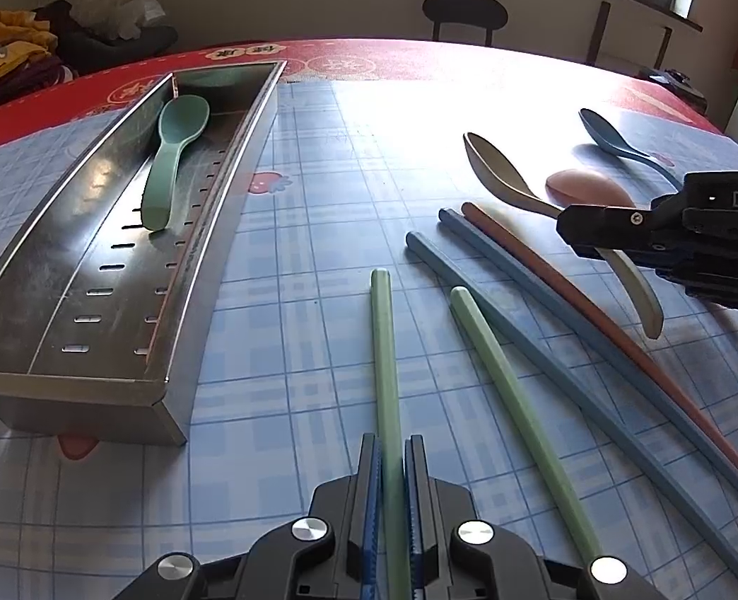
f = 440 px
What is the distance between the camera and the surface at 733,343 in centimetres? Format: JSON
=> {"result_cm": 17.1}
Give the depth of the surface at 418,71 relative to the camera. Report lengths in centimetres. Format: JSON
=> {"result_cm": 41.5}
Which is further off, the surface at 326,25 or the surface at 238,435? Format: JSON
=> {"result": "surface at 326,25"}
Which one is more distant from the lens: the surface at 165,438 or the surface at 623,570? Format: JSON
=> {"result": "surface at 165,438"}
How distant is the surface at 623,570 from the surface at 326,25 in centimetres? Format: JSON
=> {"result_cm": 133.0}
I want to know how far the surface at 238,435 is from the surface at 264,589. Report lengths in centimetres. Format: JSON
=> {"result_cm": 7.7}
